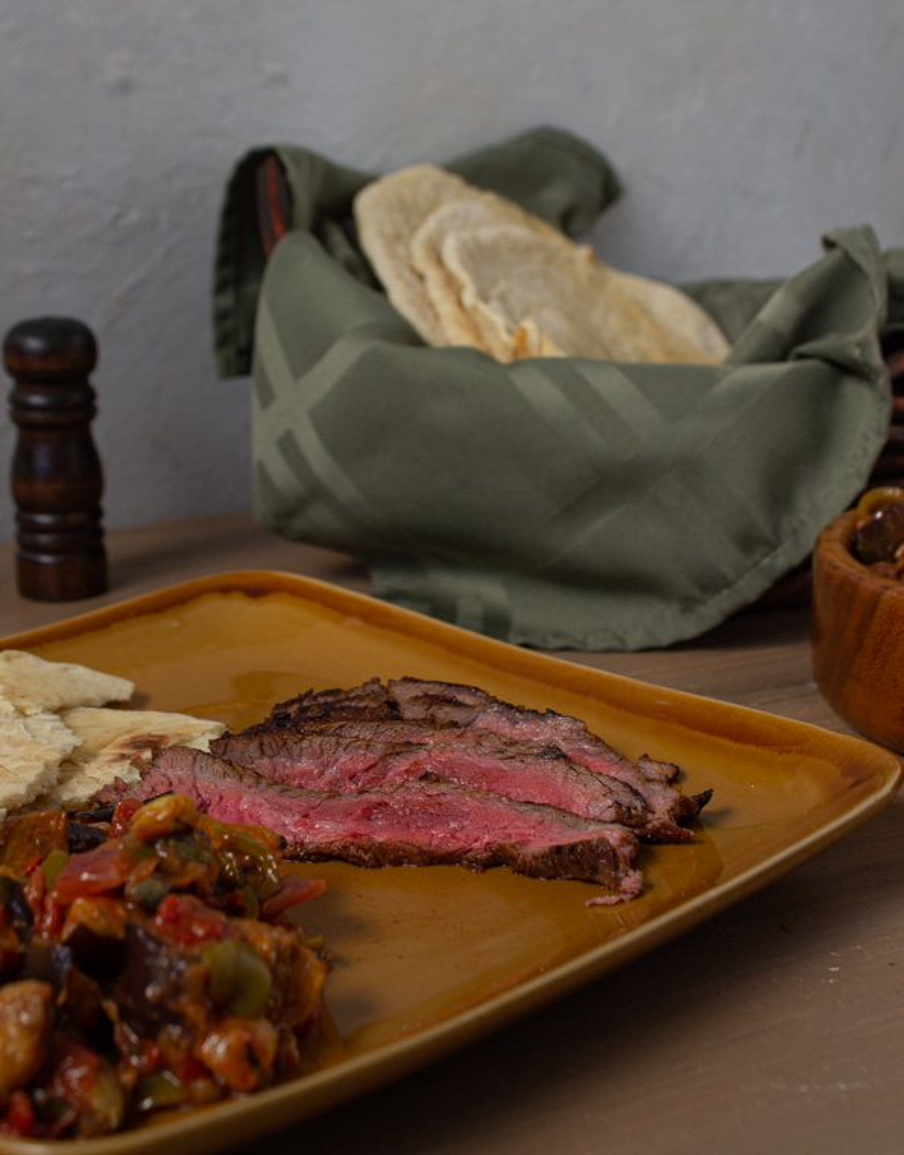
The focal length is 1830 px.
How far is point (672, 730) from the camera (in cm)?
51.1
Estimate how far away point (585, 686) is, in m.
0.54
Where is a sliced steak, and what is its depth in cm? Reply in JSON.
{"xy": [401, 824], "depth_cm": 45.8}
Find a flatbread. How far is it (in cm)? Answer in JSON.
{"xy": [515, 280], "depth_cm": 74.5}
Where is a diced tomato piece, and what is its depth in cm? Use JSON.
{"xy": [94, 871], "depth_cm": 38.0}
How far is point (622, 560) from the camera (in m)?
0.64
